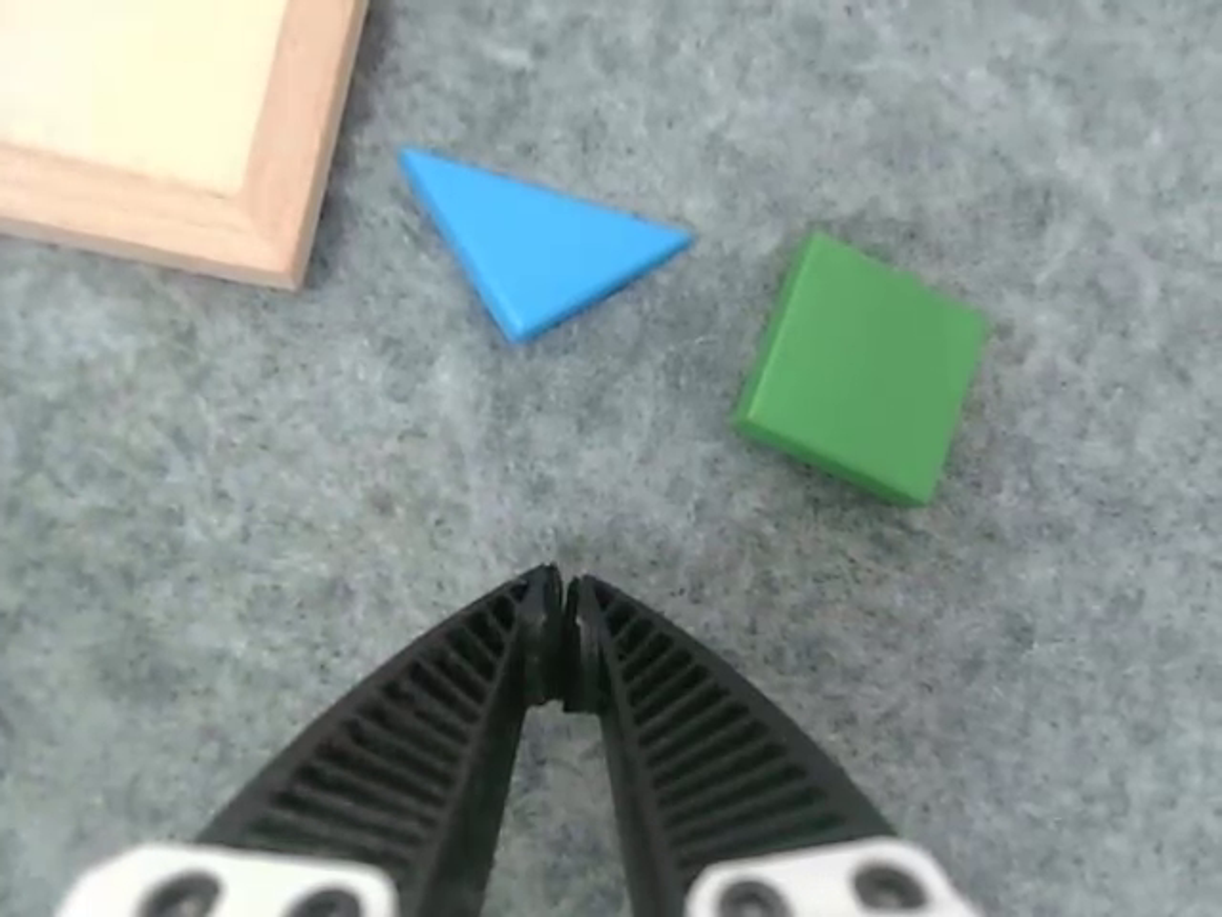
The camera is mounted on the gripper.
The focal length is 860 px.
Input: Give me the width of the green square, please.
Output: Approx. 0.036 metres.
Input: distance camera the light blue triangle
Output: Approx. 0.137 metres.
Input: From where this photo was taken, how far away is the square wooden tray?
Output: Approx. 0.133 metres.
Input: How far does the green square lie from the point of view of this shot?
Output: Approx. 0.145 metres.
